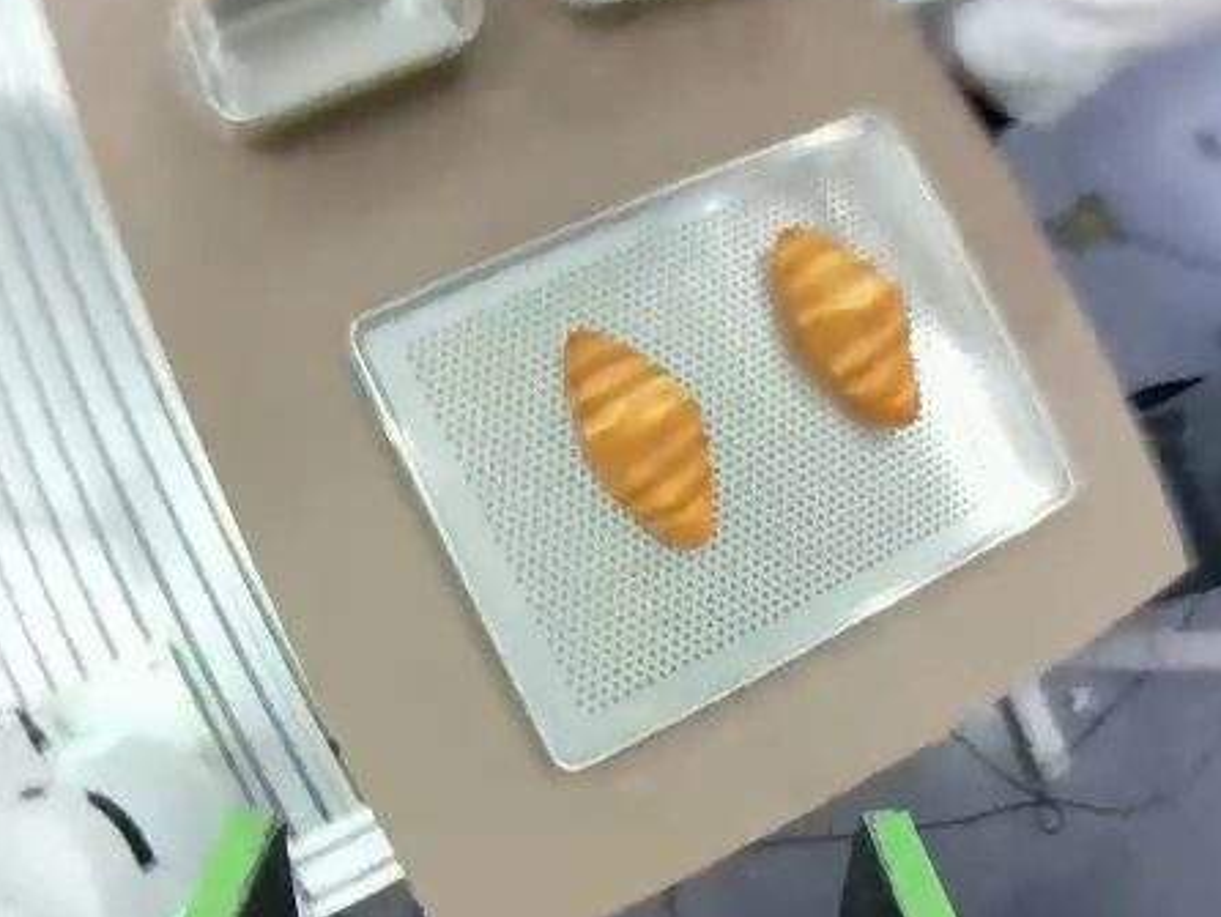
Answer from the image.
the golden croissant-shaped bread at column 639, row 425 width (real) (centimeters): 6.9
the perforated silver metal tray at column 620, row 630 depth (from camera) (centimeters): 60.1
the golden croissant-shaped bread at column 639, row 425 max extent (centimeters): 13.1
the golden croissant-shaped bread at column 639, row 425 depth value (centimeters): 56.5
